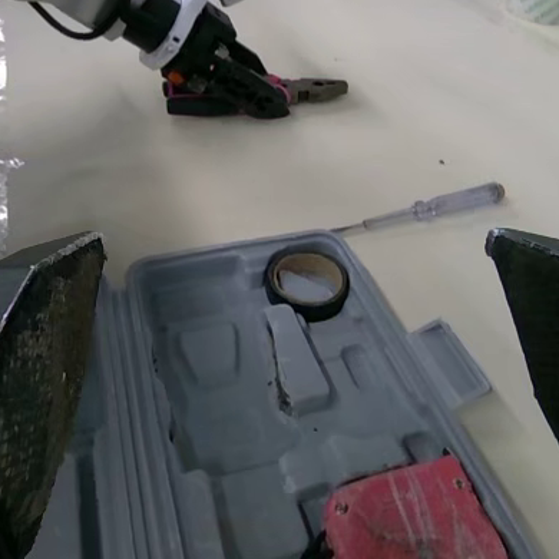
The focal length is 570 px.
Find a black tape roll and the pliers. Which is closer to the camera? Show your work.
Black tape roll: at (311, 268), depth: about 29.6 cm
Pliers: at (295, 92), depth: about 44.8 cm
Comparison: 29.6 < 44.8
Closer: black tape roll
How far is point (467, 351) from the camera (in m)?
0.250
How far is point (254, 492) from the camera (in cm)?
20.8
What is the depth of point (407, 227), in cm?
33.8
